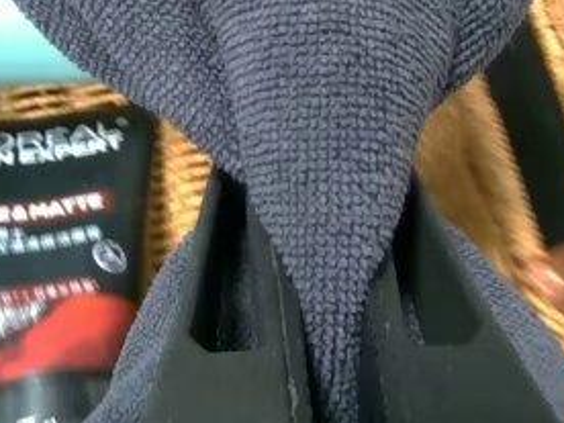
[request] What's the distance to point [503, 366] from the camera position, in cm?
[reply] 7.9 centimetres
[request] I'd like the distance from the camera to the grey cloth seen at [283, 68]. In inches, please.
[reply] 3.5 inches
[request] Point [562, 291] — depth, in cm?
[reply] 17.1 centimetres
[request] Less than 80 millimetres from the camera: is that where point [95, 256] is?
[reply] no
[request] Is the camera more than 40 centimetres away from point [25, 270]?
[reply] no
